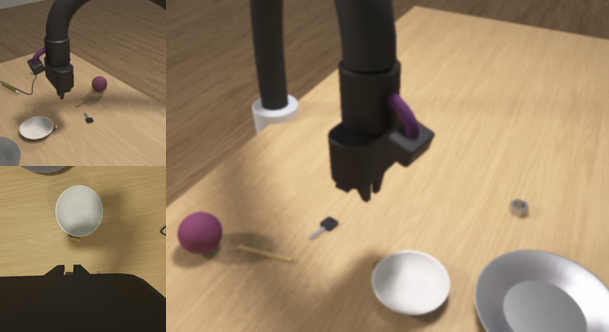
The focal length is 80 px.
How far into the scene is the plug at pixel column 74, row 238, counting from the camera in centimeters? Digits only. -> 19.4
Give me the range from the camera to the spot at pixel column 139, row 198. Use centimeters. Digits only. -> 19.3
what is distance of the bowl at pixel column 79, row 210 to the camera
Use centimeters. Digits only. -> 18.5
